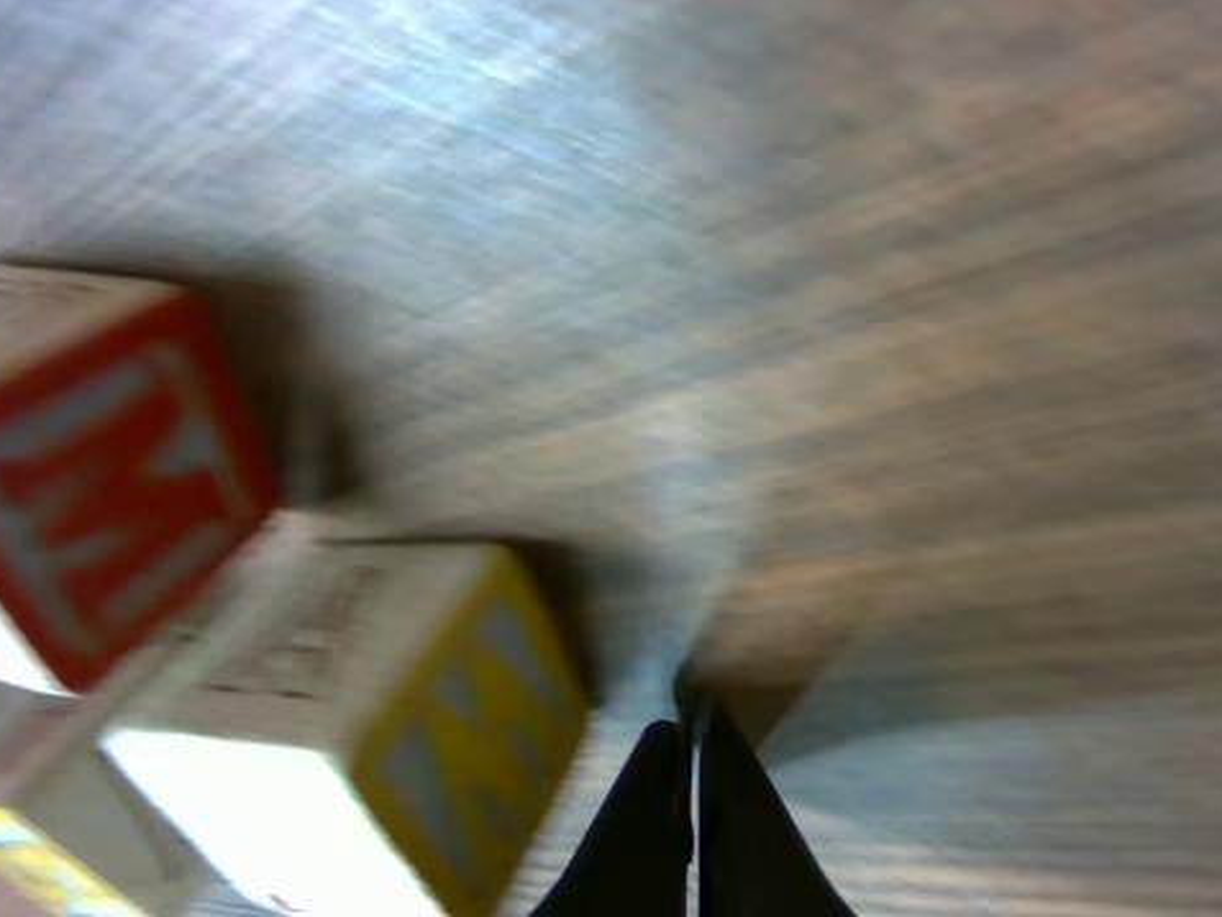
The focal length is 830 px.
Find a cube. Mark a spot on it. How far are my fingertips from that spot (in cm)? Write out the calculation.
Where the fingertips would meet: at (692, 758), depth ≈ 9.5 cm
Cube: at (347, 749), depth ≈ 6.8 cm
Forward = object depth − fingertip depth = 6.8 − 9.5 = -2.7 cm
Right of the fingertips ≈ -2.8 cm
Down from the fingertips ≈ -1.1 cm
Distance = √(forward² + right² + down²) = √((-2.7)² + (-2.8)² + (-1.1)²) = 4.0 cm
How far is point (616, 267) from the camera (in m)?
0.066
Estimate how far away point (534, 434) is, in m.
0.079
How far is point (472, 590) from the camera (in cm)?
8.2
